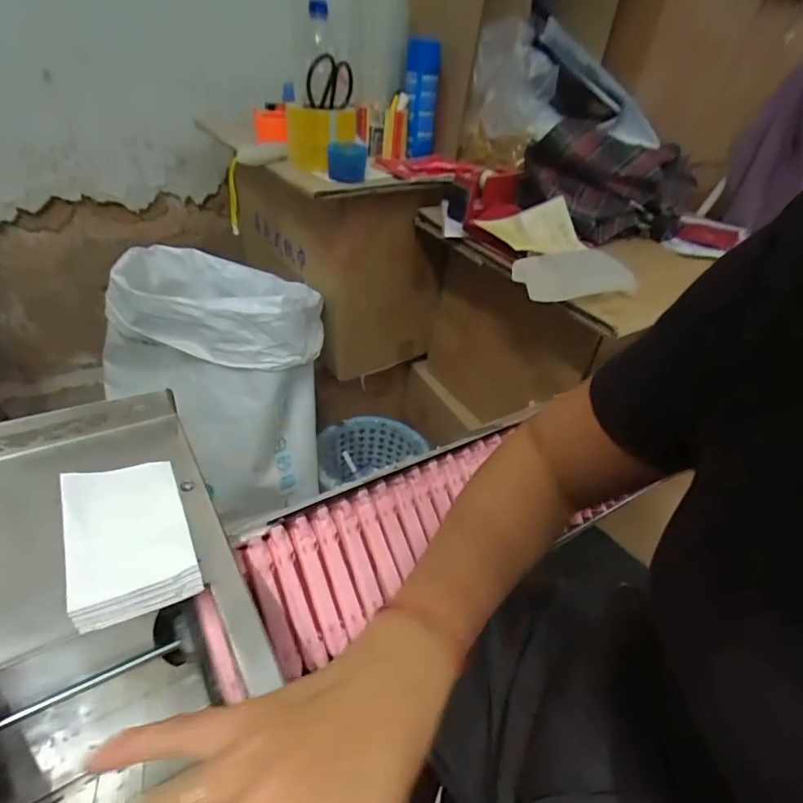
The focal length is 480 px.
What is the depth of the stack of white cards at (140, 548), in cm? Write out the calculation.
Opposite edges: (71, 472), (112, 626)
Physical size ≈ 10.1 cm
Apparent size = √((112 − 71)² + (626 − 472)²) = 159 px
Depth = focal length × physical size ÷ apparent size = 480 × 10.1 ÷ 159 = 30.5 cm
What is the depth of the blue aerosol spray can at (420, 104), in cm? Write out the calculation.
Opposite edges: (424, 36), (415, 157)
Physical size ≈ 22.8 cm
Apparent size = √((424 − 415)² + (157 − 36)²) = 121 px
Depth = focal length × physical size ÷ apparent size = 480 × 22.8 ÷ 121 = 90.4 cm
